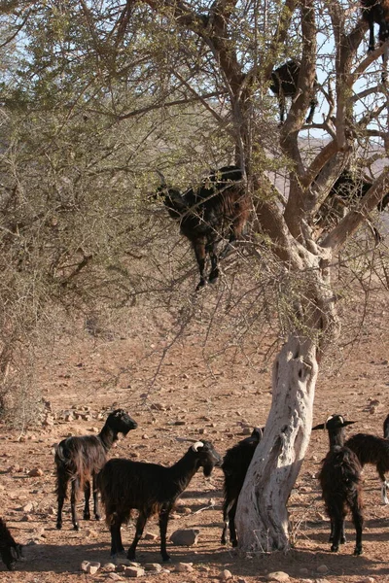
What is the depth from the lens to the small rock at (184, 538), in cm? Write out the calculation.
Edge pixels: (170, 537), (198, 537)
True size across the view ≈ 24.7 cm
Size in pixels = 198 - 170 = 28 px
Focal length ≈ 1560 px
Distance from the camera = focal length · true size / size in pixels = 1560 · 24.7 / 28 = 1376.1 cm
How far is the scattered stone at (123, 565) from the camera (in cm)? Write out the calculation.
Edge pixels: (114, 563), (131, 563)
True size across the view ≈ 13.4 cm
Size in pixels = 131 - 114 = 17 px
Distance from the camera = focal length · true size / size in pixels = 1560 · 13.4 / 17 = 1229.6 cm
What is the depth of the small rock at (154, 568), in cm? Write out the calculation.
Edge pixels: (144, 567), (162, 568)
True size across the view ≈ 14.4 cm
Size in pixels = √((162 - 144)² + (568 - 567)²) = 18 px
Distance from the camera = focal length · true size / size in pixels = 1560 · 14.4 / 18 = 1248.0 cm
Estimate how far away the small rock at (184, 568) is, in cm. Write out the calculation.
Edge pixels: (175, 566), (193, 568)
True size across the view ≈ 13.4 cm
Size in pixels = √((193 - 175)² + (568 - 566)²) = 18 px
Distance from the camera = focal length · true size / size in pixels = 1560 · 13.4 / 18 = 1161.3 cm
